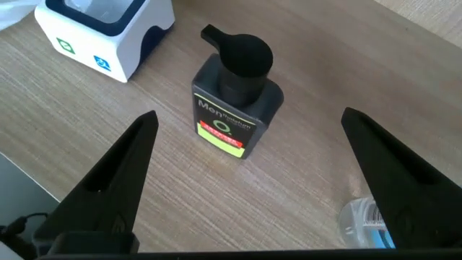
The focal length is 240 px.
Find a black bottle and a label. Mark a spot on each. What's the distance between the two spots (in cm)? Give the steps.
Black bottle: at (238, 98), depth ≈ 16.6 cm
Label: at (227, 130), depth ≈ 20.6 cm
Gap in the image plane ≈ 2.4 cm
Depth gap = 20.6 - 16.6 = 4.0 cm
Straight-line distance = √(gap in the image plane² + depth gap²) = √(2.4² + 4.0²) = 4.7 cm
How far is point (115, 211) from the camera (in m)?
0.075
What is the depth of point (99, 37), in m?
0.223
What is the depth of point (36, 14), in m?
0.228
